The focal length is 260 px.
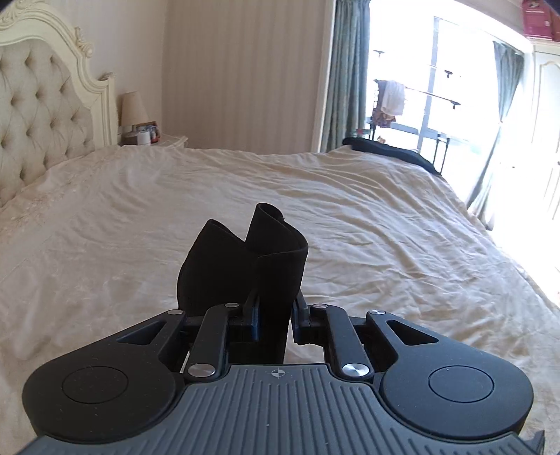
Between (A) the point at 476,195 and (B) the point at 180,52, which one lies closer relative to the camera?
(B) the point at 180,52

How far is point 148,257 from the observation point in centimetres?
55.9

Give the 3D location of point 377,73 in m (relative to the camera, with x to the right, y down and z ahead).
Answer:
(1.015, -1.608, 2.135)

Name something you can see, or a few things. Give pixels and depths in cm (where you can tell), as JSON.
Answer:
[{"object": "lamp", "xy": [133, 108], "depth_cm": 150.7}, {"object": "tufted cream headboard", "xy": [38, 116]}, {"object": "bed sheet", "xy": [385, 217], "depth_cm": 84.1}, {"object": "pants", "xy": [265, 255]}, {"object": "dark garment", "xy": [391, 150], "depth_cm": 122.1}]

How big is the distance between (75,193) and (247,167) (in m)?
0.756

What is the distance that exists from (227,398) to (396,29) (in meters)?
3.063

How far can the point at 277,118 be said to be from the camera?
2.070 meters

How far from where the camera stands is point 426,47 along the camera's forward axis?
73.36 inches

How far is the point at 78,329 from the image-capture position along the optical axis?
351 mm

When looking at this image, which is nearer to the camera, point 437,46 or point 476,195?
point 437,46

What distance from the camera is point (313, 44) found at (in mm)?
1700

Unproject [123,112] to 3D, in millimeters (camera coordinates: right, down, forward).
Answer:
(-1133, -877, 1509)

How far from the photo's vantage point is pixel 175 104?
2.195 m

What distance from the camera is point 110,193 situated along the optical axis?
786 millimetres

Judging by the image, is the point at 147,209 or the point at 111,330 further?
the point at 147,209

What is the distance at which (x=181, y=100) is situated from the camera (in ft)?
7.093

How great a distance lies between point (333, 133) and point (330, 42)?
0.896 m

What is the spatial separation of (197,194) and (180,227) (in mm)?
229
